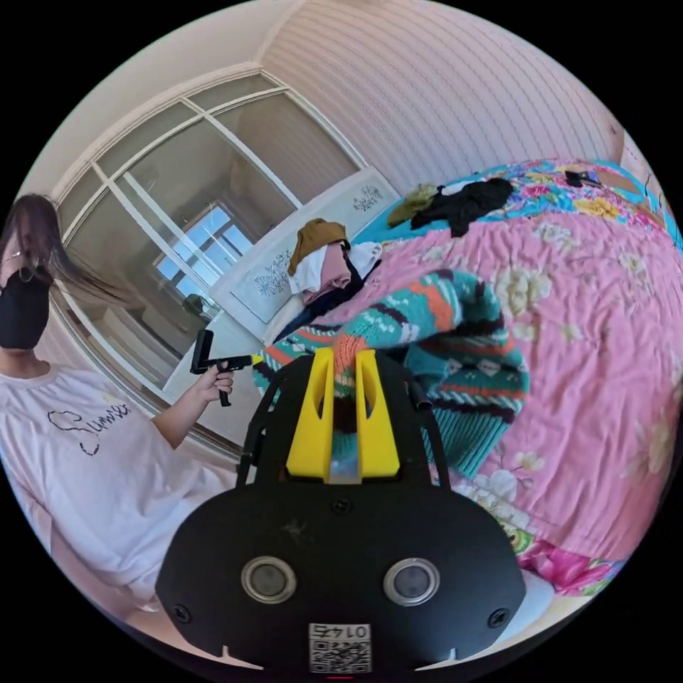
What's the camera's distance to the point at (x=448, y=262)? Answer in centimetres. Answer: about 56.3 cm
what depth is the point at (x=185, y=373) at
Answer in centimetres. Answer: about 124.3 cm
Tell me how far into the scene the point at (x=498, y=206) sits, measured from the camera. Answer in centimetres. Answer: about 56.9 cm
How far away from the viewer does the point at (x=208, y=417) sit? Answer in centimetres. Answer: about 134.5 cm
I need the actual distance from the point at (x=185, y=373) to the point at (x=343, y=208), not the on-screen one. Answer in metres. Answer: about 1.814 m
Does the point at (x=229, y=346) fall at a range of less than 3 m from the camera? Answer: yes
